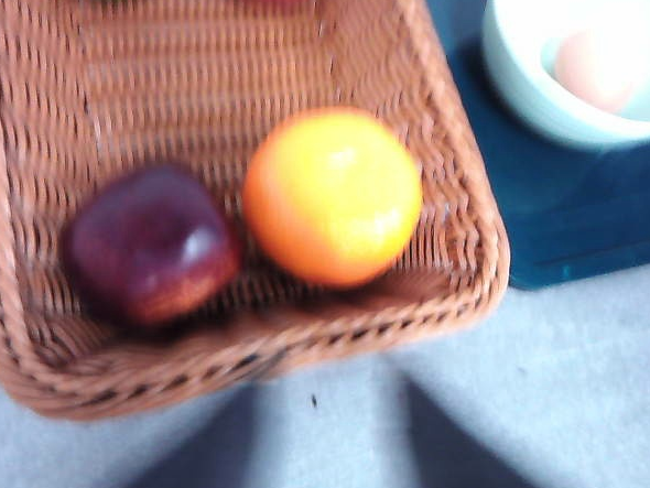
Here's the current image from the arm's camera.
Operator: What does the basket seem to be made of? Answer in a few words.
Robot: Woven wicker or wicker-like plastic
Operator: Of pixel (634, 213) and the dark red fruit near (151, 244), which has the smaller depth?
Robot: the dark red fruit near (151, 244)
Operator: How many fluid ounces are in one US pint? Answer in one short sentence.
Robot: One US pint is 16 US fluid ounces.
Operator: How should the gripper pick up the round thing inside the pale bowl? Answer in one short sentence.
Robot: Grip it gently and lift it slowly, since it looks like an egg and might crack.
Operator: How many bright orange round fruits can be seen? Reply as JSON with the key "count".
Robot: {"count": 1}
